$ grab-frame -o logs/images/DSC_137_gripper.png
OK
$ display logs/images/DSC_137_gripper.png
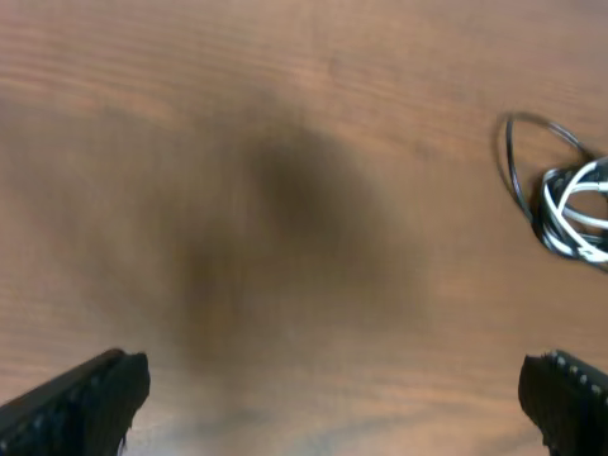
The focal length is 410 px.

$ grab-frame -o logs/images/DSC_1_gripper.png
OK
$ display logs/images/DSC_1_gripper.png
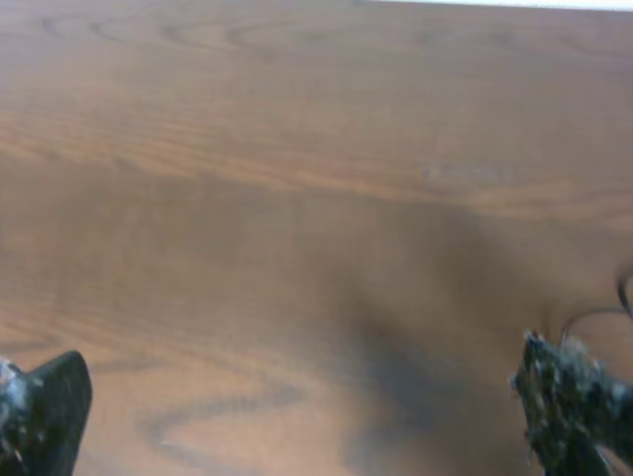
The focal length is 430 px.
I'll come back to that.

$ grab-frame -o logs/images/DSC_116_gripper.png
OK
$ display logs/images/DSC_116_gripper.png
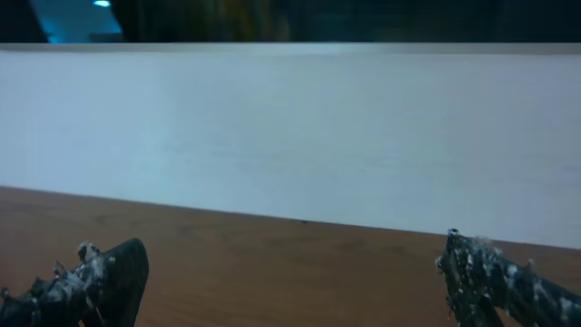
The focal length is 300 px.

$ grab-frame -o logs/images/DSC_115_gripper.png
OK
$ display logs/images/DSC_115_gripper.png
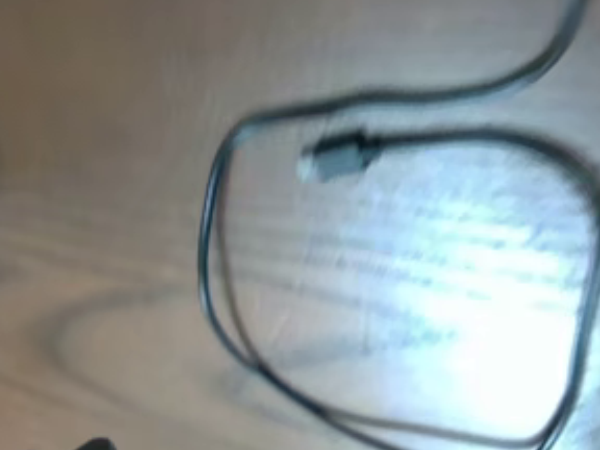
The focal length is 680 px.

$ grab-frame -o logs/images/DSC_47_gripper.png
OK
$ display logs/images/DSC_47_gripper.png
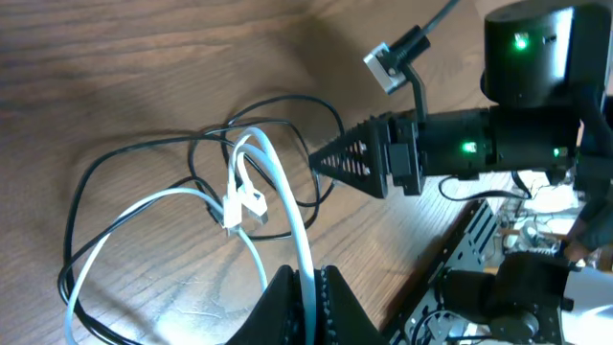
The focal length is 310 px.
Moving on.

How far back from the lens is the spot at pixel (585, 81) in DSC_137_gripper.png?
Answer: 36.0 centimeters
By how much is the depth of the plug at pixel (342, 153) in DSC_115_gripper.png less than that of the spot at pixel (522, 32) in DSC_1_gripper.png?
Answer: 32.2 centimeters
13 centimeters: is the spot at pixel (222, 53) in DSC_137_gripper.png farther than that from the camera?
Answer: yes
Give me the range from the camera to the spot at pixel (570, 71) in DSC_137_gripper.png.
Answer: 36.1 centimeters
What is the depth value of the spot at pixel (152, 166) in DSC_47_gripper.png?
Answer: 28.1 centimeters
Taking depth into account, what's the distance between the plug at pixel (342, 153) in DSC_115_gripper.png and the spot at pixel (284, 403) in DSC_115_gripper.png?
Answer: 11.4 centimeters
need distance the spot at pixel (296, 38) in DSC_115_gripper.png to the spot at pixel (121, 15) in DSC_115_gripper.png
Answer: 6.1 centimeters
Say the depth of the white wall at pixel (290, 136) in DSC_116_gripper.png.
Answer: 61.1 centimeters
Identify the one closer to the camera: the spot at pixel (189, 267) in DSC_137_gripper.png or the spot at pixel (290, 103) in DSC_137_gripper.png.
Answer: the spot at pixel (189, 267) in DSC_137_gripper.png
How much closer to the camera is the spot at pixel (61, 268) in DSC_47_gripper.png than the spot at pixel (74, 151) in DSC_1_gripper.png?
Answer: 19.8 centimeters
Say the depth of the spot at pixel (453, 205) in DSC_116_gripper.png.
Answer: 59.0 centimeters
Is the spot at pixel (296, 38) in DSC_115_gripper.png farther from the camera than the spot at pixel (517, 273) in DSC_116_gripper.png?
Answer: yes
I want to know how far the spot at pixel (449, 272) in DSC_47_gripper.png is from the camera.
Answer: 42.7 centimeters
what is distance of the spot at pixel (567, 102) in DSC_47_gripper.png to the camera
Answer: 20.0 centimeters
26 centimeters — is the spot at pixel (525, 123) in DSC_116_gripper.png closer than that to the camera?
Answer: no
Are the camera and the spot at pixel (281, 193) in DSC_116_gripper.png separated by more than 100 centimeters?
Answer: no
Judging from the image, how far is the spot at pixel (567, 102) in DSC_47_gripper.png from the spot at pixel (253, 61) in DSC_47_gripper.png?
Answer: 29.4 centimeters
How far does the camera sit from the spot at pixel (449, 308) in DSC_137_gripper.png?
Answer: 27.3 centimeters
